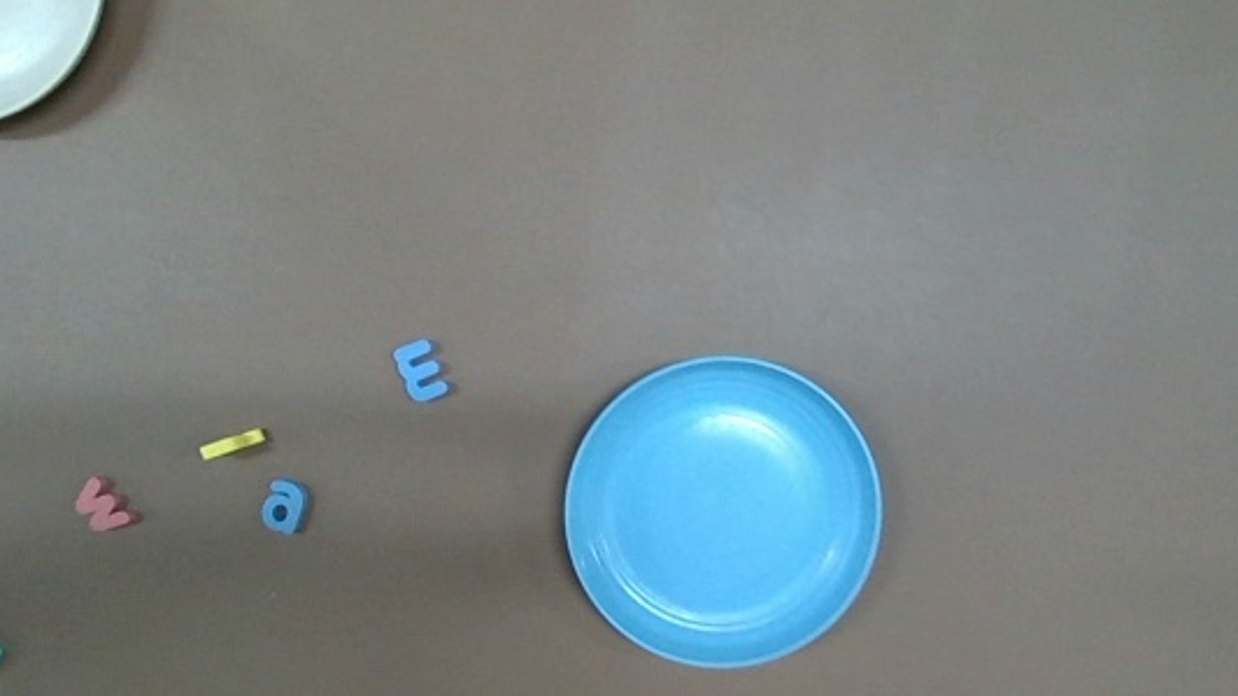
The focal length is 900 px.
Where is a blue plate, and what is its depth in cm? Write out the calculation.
Pixel: (720, 510)
Opposite edges: (564, 512), (883, 512)
Apparent size = 883 − 564 = 319 px
Actual size ≈ 19.9 cm
Distance from the camera = focal length × actual size / apparent size = 900 × 19.9 / 319 = 56.1 cm
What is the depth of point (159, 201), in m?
0.56
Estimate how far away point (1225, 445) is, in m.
0.58
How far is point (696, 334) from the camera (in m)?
0.57
